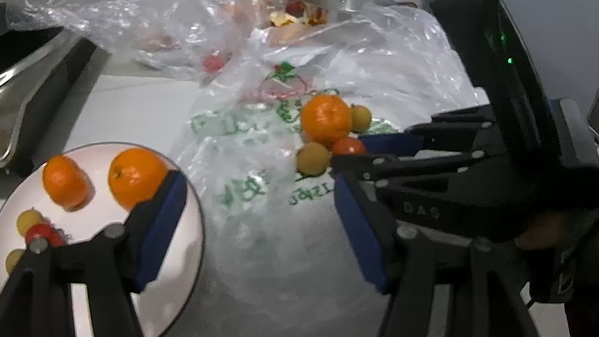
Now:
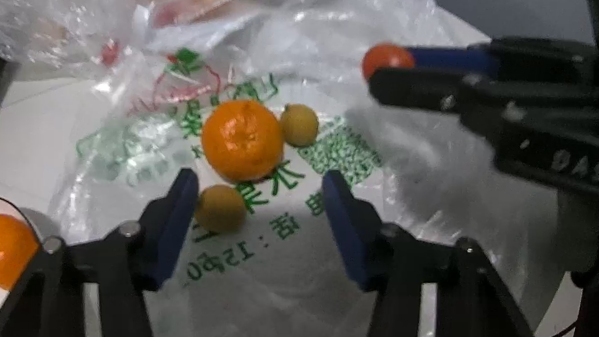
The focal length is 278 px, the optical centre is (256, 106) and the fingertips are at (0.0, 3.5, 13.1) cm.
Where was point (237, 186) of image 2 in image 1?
[324, 146]
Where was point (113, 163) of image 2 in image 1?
[227, 132]
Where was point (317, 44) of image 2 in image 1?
[370, 71]
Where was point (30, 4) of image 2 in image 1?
[141, 12]
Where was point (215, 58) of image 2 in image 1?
[304, 72]
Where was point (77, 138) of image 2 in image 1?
[194, 115]
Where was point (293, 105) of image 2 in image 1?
[357, 105]
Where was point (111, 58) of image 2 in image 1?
[216, 65]
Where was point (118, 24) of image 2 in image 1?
[220, 41]
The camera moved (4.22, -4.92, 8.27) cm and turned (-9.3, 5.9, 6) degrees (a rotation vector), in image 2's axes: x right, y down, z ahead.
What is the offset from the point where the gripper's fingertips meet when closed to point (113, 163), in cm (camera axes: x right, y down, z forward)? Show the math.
Match in image 1: (227, 132)
Lens distortion: too large to triangulate
Depth ≈ 15.8 cm
Right of the camera ≈ -9.2 cm
Down from the camera ≈ 3.6 cm
Offset = (right, down, depth) - fingertips = (-9.2, 3.6, 15.8) - (0.0, 3.5, 13.1) = (-9.2, 0.1, 2.7) cm
Is that point where the fingertips would close? no
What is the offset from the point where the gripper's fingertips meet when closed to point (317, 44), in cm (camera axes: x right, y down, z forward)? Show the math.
Match in image 1: (370, 71)
Lens distortion: too large to triangulate
Depth ≈ 20.2 cm
Right of the camera = (x - centre x) × depth / focal length = (317 - 256) × 20.2 / 278 = 4.4 cm
Down from the camera = (y - centre y) × depth / focal length = (44 - 106) × 20.2 / 278 = -4.5 cm
Offset = (right, down, depth) - fingertips = (4.4, -4.5, 20.2) - (0.0, 3.5, 13.1) = (4.4, -8.0, 7.1) cm
Is that point where the fingertips would close? no
